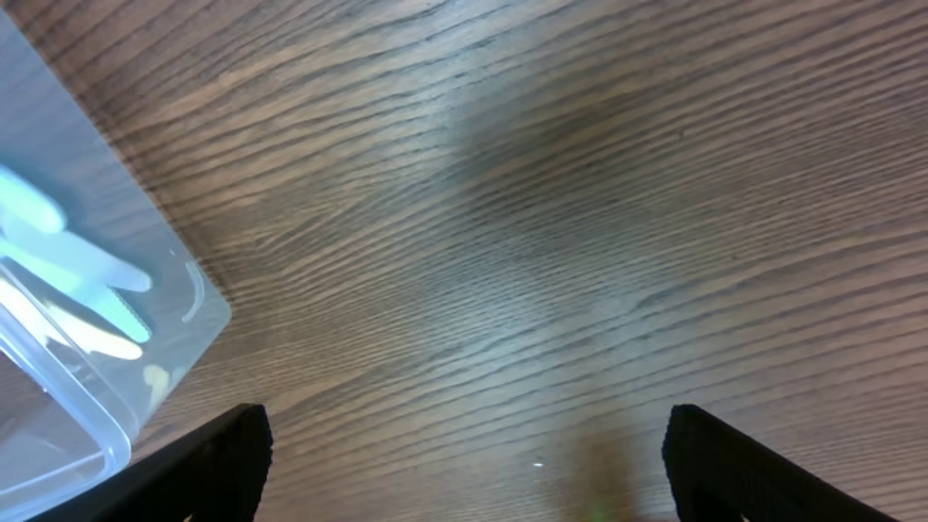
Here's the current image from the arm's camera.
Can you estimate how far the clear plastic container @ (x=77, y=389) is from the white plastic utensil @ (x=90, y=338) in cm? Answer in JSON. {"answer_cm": 13.7}
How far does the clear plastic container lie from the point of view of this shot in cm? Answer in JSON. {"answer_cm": 15.8}
